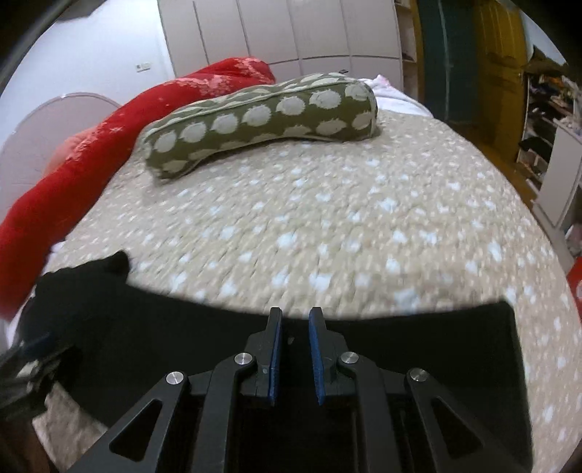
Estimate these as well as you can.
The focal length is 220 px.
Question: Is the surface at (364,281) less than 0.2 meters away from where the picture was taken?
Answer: yes

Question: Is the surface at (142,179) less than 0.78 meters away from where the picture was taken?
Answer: yes

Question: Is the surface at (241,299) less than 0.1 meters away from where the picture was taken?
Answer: no

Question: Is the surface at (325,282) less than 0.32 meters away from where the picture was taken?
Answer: yes

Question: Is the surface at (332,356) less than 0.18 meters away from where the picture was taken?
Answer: yes

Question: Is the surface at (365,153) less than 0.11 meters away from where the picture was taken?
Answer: no

